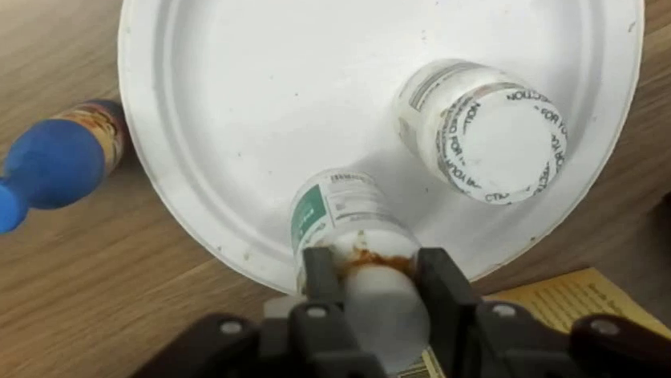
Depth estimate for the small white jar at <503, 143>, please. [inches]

7.8

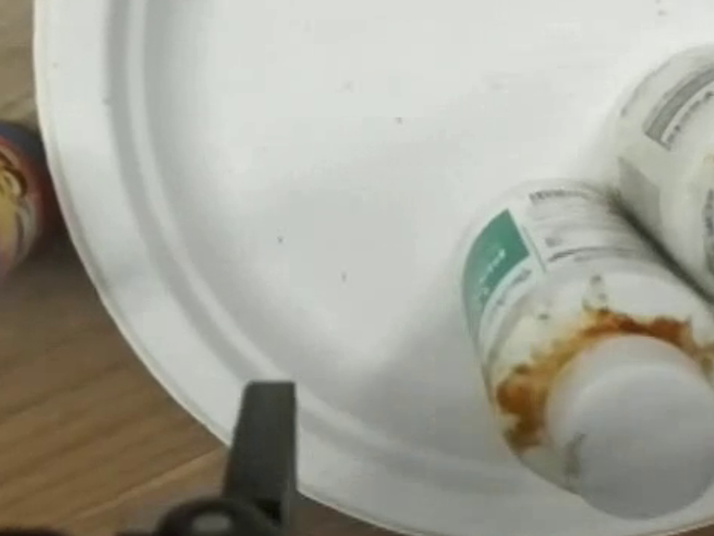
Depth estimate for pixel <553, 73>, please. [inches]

9.8

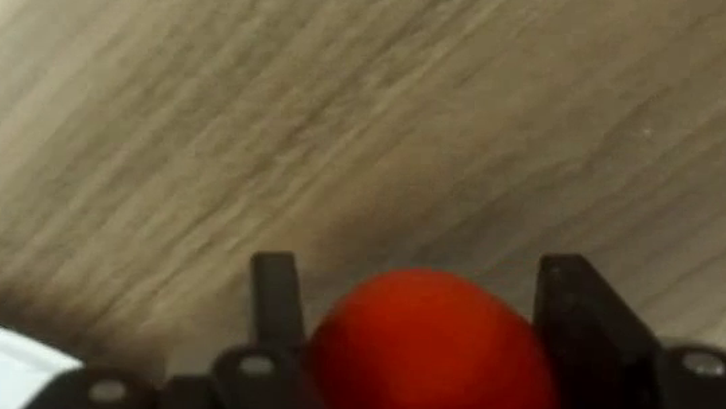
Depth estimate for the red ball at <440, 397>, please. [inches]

5.8

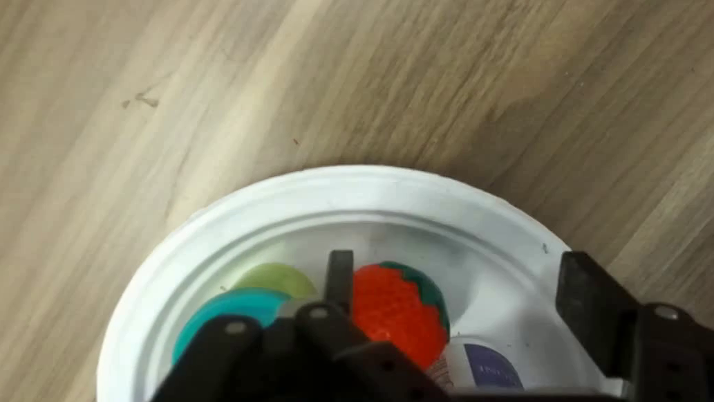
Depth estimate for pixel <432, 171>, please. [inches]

7.8

